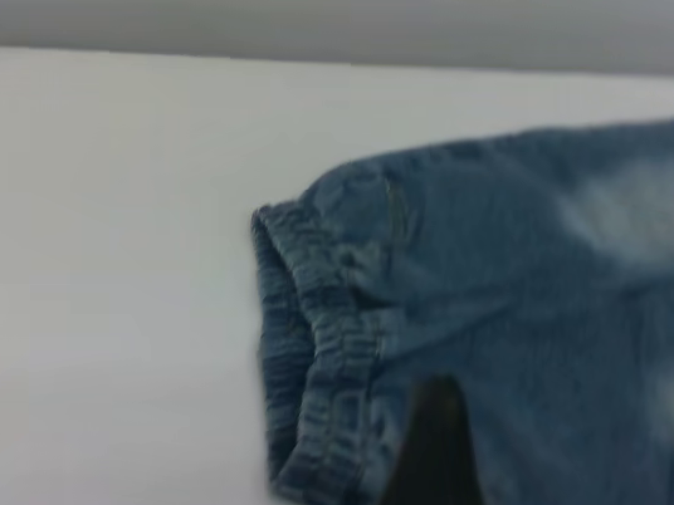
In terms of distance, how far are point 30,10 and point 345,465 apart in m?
0.54

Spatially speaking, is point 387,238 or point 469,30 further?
point 469,30

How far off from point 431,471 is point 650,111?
71.1 cm

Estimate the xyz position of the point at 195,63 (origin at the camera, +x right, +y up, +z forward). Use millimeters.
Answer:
(-126, 169, 695)

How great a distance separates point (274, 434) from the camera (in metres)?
0.46

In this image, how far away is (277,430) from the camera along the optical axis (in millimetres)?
465

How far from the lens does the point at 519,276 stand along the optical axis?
553 mm

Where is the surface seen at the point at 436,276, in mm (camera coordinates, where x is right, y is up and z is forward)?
(71, -18, 546)

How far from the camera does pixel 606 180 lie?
63.7 cm

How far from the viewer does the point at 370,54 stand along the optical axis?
0.82 metres

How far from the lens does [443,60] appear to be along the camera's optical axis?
2.730 feet

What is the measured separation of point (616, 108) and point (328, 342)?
15.90 inches

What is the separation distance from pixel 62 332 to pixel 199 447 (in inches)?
4.72

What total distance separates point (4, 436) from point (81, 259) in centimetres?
13.4

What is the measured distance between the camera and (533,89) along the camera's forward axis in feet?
2.39

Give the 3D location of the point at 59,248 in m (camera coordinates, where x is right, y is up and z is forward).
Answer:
(-0.191, 0.003, 0.542)

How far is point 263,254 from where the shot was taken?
550 mm

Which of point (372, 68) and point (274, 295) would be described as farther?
point (372, 68)

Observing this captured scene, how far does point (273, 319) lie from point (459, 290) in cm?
13.3

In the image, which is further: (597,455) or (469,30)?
(469,30)

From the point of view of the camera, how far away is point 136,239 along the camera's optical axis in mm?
555
